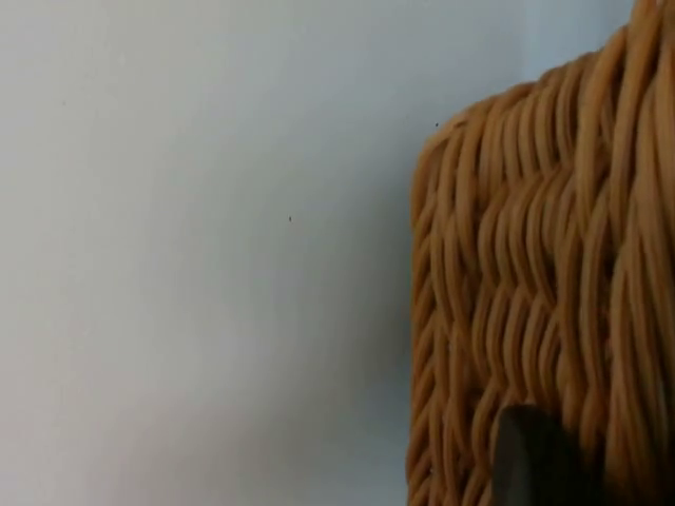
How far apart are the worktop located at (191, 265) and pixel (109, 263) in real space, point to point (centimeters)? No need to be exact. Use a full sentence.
Pixel (109, 263) lies at a distance from the worktop located at (191, 265) of about 2 cm.

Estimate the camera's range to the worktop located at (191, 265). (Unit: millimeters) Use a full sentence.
In this image, the depth of the worktop located at (191, 265) is roughly 185 mm.

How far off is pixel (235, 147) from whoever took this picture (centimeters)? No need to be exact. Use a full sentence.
The estimated depth of pixel (235, 147) from the camera is 19 cm.

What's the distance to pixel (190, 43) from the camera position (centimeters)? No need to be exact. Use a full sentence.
Pixel (190, 43) appears at a camera distance of 18 cm.

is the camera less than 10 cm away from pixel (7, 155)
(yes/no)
No.

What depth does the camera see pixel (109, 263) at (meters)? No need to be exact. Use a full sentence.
The distance from the camera to pixel (109, 263) is 0.17 m.

